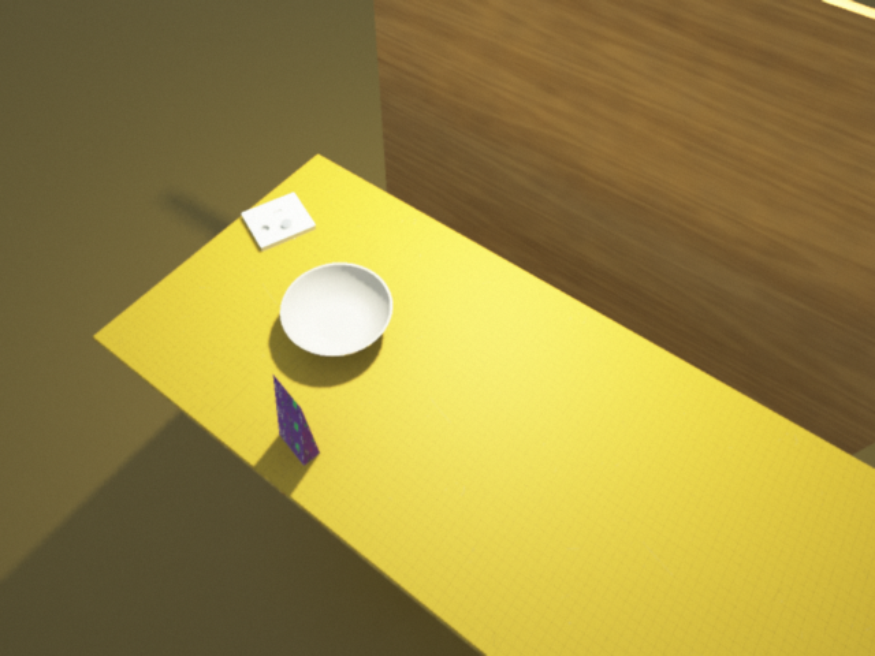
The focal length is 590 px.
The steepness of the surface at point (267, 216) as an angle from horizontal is 0 deg.
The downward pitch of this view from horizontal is 58 deg.
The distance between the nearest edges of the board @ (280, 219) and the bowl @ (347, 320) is 13 cm.
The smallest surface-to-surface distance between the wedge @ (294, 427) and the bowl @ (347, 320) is 10 cm.
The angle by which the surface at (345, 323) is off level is 0 deg.
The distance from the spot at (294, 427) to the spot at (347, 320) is 25 cm.
